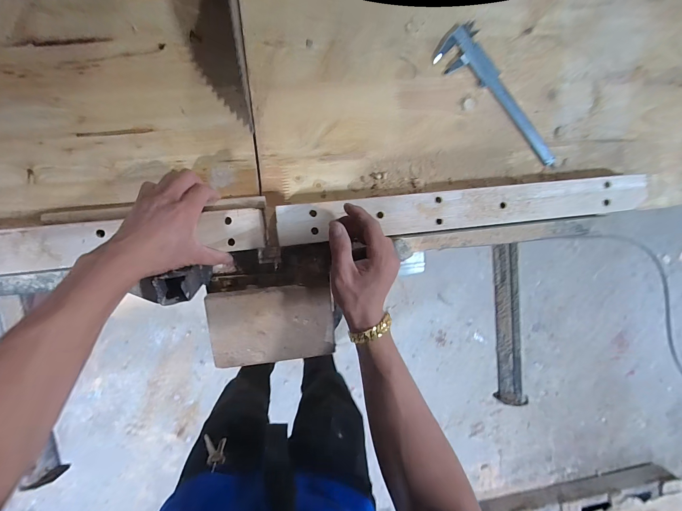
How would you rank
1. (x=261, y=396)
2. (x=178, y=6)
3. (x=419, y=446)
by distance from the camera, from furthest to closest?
(x=261, y=396), (x=178, y=6), (x=419, y=446)

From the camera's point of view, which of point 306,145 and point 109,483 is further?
point 109,483

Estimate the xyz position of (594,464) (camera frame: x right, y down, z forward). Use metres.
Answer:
(1.085, 0.895, 1.318)

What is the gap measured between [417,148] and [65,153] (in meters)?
0.442

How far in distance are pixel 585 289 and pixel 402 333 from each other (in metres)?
0.846

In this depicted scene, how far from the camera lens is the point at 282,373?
1.189m

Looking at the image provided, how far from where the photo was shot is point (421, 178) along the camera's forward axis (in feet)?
1.407

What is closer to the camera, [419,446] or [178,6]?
[419,446]

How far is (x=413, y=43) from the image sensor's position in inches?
16.02

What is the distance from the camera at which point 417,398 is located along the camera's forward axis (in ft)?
1.058

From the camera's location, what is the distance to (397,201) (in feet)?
1.285

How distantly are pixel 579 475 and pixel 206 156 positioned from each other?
6.046ft

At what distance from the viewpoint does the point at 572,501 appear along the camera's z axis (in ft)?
4.145

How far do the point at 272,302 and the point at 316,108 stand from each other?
256 millimetres

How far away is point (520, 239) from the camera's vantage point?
18.91 inches

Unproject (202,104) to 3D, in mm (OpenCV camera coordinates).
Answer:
(-172, -188, 383)

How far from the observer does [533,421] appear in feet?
4.323

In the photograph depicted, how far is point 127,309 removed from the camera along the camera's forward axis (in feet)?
3.506

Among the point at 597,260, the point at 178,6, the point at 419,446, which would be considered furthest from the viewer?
the point at 597,260

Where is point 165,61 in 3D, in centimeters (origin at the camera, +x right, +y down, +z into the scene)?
(-21.2, -23.5, 37.2)

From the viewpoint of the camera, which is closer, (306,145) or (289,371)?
(306,145)

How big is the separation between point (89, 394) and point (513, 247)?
1436 millimetres

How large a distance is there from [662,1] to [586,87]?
17.6 centimetres
